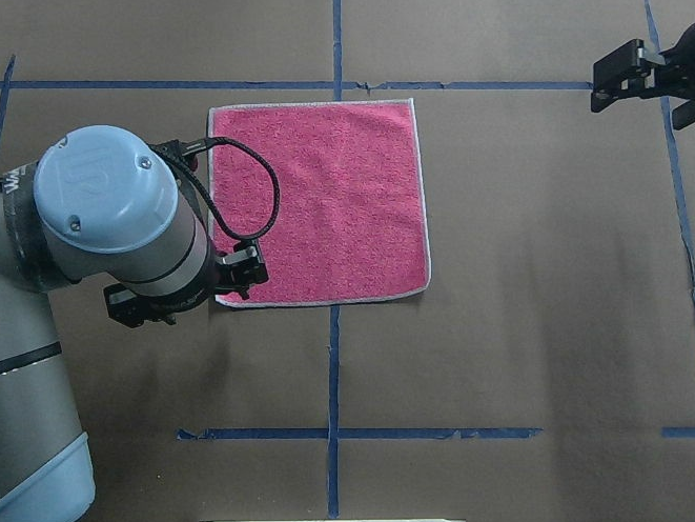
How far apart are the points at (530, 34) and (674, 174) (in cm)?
24.3
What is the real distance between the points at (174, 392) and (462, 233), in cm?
35.5
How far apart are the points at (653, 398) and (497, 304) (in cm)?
18.4
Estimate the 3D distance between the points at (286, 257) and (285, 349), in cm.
10.0
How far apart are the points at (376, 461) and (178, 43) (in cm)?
54.1
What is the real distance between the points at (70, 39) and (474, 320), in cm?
59.5
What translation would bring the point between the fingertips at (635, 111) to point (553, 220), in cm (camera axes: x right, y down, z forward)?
-5.4, 11.6, 10.4
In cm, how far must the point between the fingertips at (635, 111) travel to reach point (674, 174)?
16.6
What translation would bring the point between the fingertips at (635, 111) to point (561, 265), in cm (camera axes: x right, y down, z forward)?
-4.9, 16.5, 8.6
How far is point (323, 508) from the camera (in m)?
0.730
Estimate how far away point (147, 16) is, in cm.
93.0
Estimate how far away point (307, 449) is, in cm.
75.1
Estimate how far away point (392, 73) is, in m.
0.901
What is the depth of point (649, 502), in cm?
73.4
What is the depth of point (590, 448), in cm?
75.5
